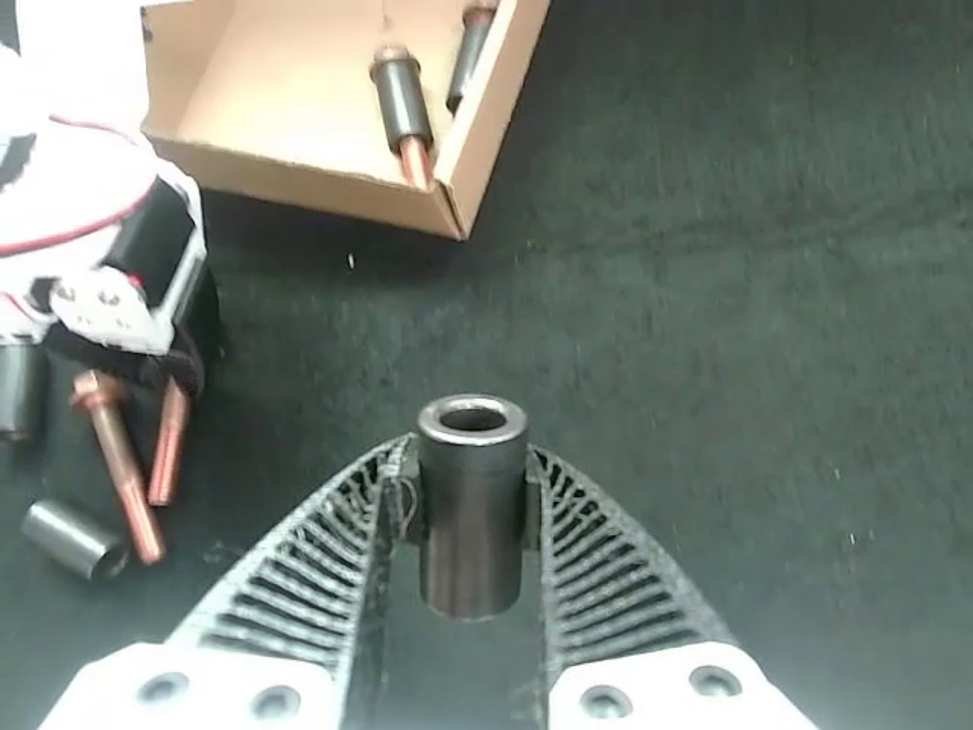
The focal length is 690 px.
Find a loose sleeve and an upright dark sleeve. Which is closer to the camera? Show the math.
Loose sleeve: pixel (70, 540), depth ≈ 24.3 cm
Upright dark sleeve: pixel (470, 502), depth ≈ 12.1 cm
Depths: 12.1 < 24.3
Answer: upright dark sleeve
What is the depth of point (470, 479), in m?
0.119
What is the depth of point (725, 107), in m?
0.271
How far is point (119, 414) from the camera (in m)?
0.269
